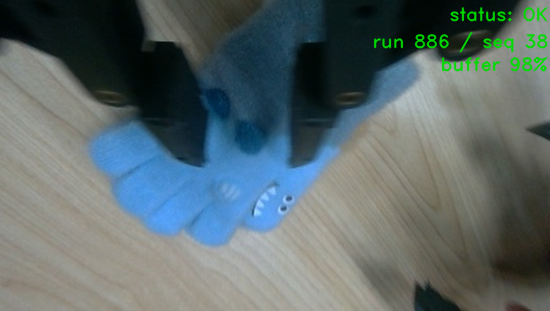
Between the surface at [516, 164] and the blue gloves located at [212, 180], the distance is seventeen centimetres.
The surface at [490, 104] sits fourteen centimetres from the camera.
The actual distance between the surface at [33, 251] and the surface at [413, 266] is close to twenty-two centimetres.
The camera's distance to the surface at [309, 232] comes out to sixteen centimetres.
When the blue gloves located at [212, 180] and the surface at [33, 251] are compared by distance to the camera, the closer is the blue gloves located at [212, 180].
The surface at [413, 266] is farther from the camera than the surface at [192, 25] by six centimetres.
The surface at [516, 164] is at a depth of sixteen centimetres.
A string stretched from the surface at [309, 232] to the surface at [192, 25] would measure twelve centimetres.
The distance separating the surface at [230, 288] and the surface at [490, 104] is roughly eighteen centimetres.
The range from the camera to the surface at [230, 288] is seventeen centimetres.
